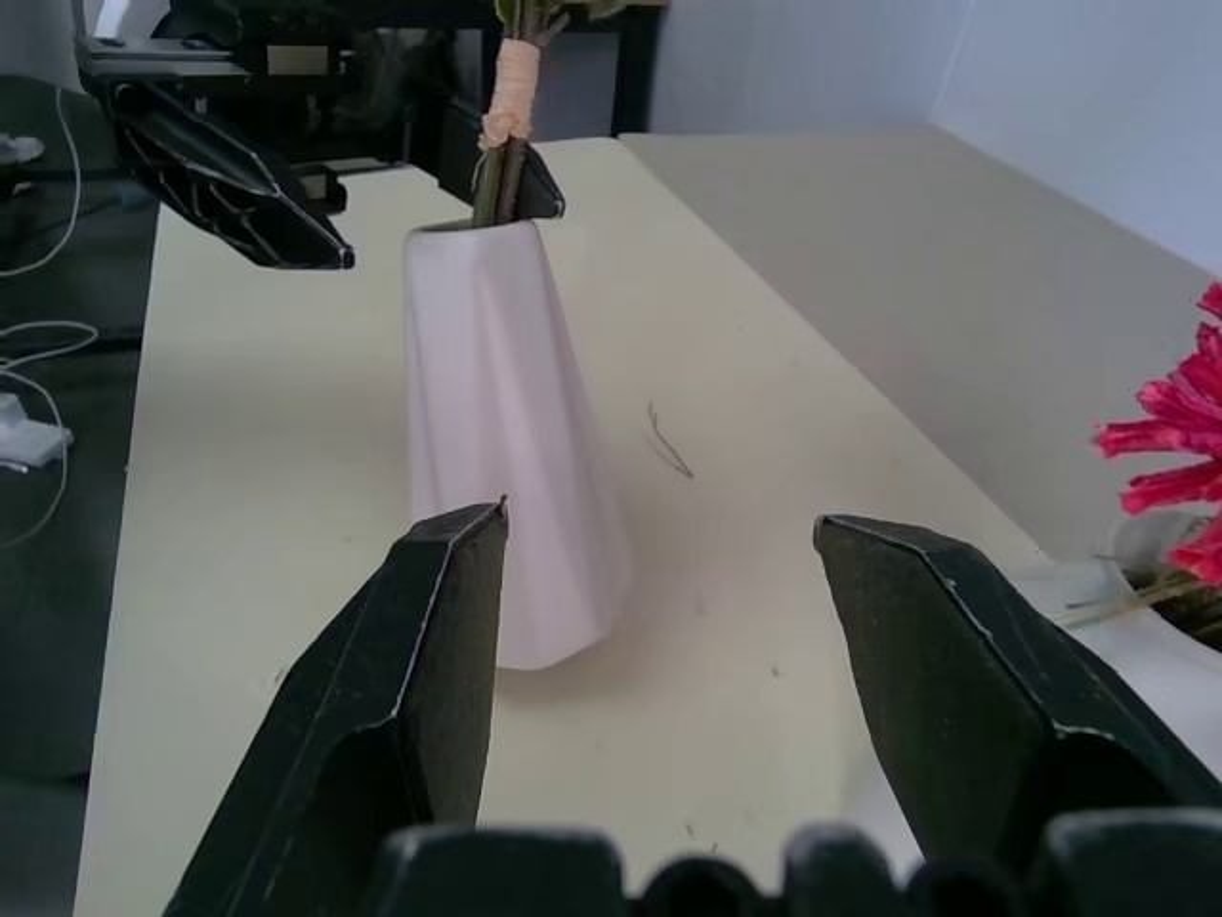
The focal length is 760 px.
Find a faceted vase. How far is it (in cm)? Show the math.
Location: (506, 461)
Edge pixels: (410, 467), (589, 419)
Span in pixels = sqrt((589 - 410)^2 + (467 - 419)^2) = 185 px
Physical span ≈ 5.6 cm
Depth = focal length * physical span / span in pixels = 760 * 5.6 / 185 = 23.0 cm
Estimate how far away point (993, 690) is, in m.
0.064
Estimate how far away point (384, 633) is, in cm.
6.7
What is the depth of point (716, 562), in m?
0.338
